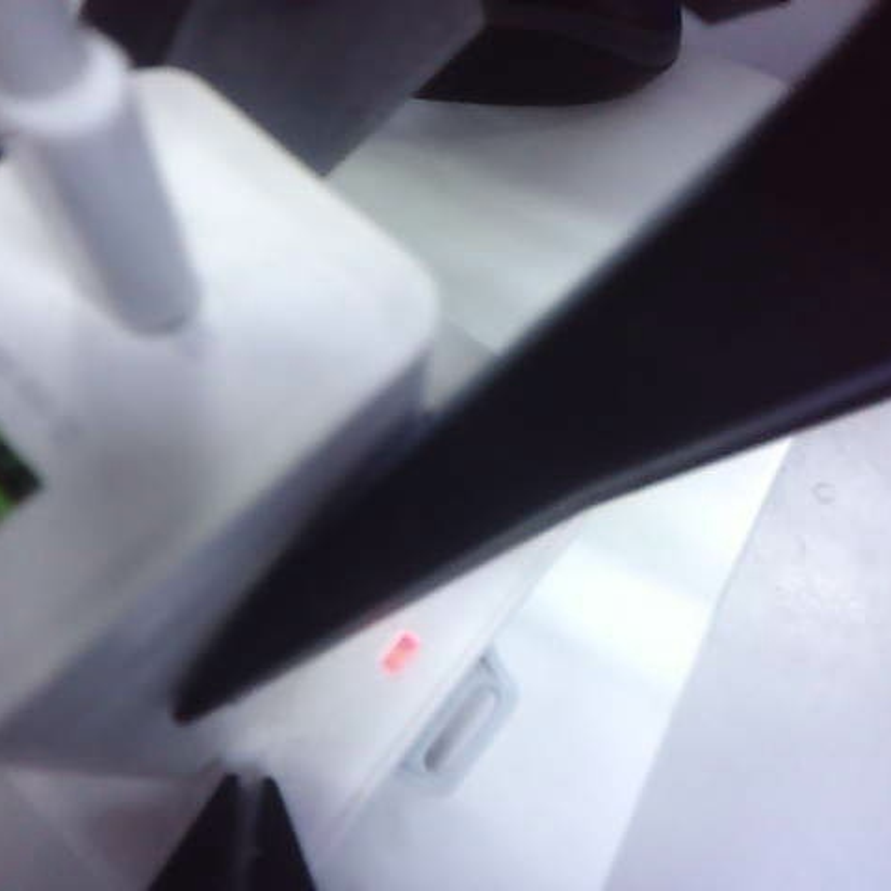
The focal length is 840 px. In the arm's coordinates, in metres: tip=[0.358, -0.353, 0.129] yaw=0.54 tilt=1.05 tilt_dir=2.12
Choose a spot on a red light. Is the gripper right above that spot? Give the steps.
Red light: at (396, 663)
Going straight down, the gripper lands at: (272, 834)
Offset right in the image ≈ 0.020 m
Offset up in the image ≈ 0.023 m
Image right, in the arm's axes = (cos(yaw), sin(yaw)) = (cos(0.54), sin(0.54)) = (0.858, 0.514)
Image up, in the arm's axes = (-sin(yaw), cos(yaw)) = (-0.514, 0.858)
Move = offset right × image right + offset up × image up = 0.020 × (0.858, 0.514) + 0.023 × (-0.514, 0.858) = (0.005, 0.030) m
Goal = tip + move = (0.358, -0.353) + (0.005, 0.030) = (0.363, -0.323) m
Length of the move = √(0.005² + 0.030²) = 0.030 m
Lined up (within 0.02 m)? 0.030 ≥ 0.02, so no
